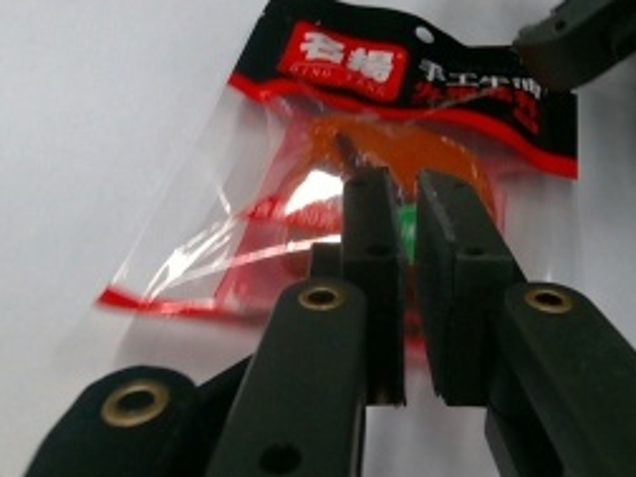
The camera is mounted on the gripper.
[request] If you stretched a string from the point at (536, 458) straight to the point at (13, 112), how long would it be? Reply in plain English.
[reply] Straight-line distance, the point at (536, 458) to the point at (13, 112): 0.177 metres.
[request] Does the point at (152, 359) fall at a range of less than 0.2 metres from the camera? (yes/no)
[reply] Yes
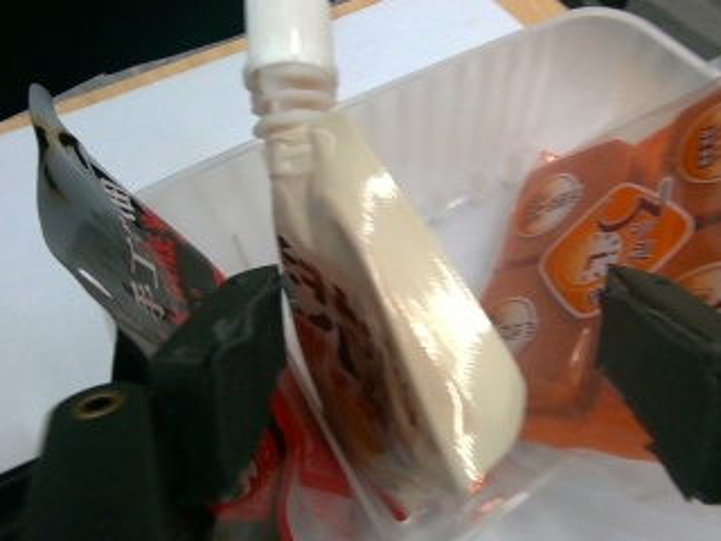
[request] If you stretched a string from the white cap at (291, 37) straight to the orange snack bags at (717, 231), how long would it be? Reply in plain English.
[reply] Straight-line distance, the white cap at (291, 37) to the orange snack bags at (717, 231): 0.130 metres.
[request] Does the orange snack bags at (717, 231) fall at a range of less than 0.2 metres from the camera? (yes/no)
[reply] Yes
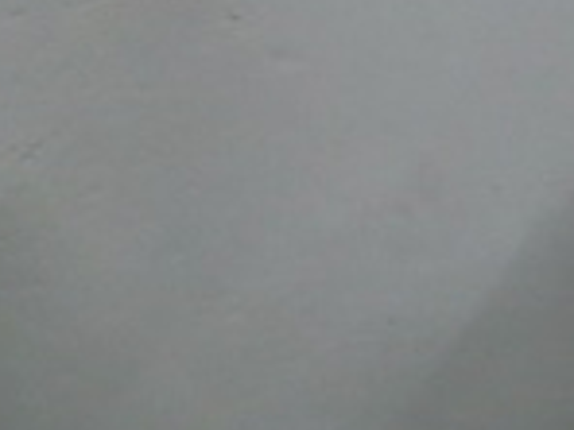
[request] If you stretched a string from the point at (513, 350) straight to the point at (440, 323), how long would it be? Reply in plain English.
[reply] Straight-line distance, the point at (513, 350) to the point at (440, 323): 0.009 metres.
[request] Does the point at (126, 98) fall at a range of less than 0.06 metres from the camera? (yes/no)
[reply] No
